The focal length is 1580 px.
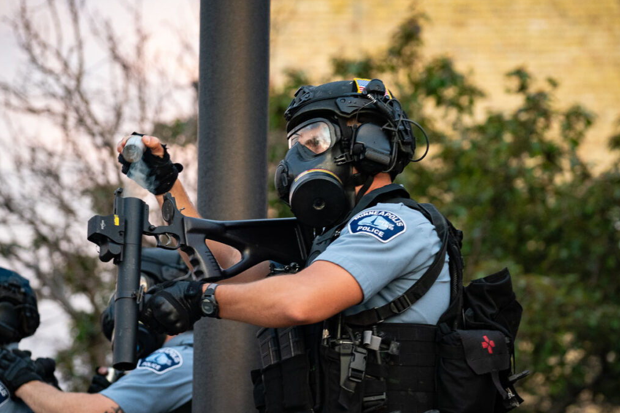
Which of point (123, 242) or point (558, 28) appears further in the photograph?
point (558, 28)

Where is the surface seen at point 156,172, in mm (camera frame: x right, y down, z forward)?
(-587, -129, 6044)

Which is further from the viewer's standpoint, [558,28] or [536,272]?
[558,28]

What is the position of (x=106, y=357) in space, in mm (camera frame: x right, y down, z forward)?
(-1900, 1410, 14776)

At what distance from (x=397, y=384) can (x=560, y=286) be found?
34.0 ft

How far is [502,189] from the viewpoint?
15910 millimetres

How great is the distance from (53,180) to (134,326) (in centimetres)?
1005

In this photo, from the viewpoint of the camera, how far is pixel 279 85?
18.8m

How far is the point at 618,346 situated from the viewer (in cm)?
1550

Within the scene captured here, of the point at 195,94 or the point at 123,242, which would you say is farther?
the point at 195,94

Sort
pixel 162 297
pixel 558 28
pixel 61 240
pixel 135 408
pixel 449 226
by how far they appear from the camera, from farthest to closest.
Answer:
pixel 558 28
pixel 61 240
pixel 135 408
pixel 449 226
pixel 162 297

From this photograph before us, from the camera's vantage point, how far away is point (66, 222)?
586 inches

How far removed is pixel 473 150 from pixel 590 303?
6.28 ft

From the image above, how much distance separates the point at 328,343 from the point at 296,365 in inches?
5.5

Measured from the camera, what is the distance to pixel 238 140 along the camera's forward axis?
19.9 ft

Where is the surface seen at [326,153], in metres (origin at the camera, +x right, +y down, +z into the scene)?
(0.06, -0.19, 5.84)

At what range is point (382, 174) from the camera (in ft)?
20.0

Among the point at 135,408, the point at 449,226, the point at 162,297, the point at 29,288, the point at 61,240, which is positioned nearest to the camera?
the point at 162,297

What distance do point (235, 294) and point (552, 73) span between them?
20.5 metres

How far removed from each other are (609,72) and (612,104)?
511mm

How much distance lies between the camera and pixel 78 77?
1469 cm

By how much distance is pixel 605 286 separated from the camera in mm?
16388

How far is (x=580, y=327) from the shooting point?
49.8ft
